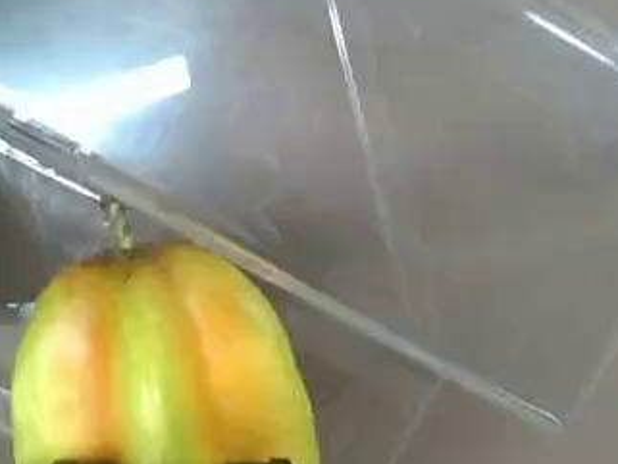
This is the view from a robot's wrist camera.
Point (428, 4) appears at a camera distance of 0.25 metres.
From the lens, point (183, 355) is about 0.15 metres away.
Measured from the camera, point (108, 453) is 0.14 metres away.
In camera coordinates, point (241, 83) has a depth of 0.24 metres.
The estimated distance from point (472, 426) to point (293, 52) is 0.14 metres.
Seen from the camera, point (607, 212) lies at a depth of 0.27 metres.
In the real scene, point (607, 212) and point (241, 83) are separated by 0.13 metres, point to point.
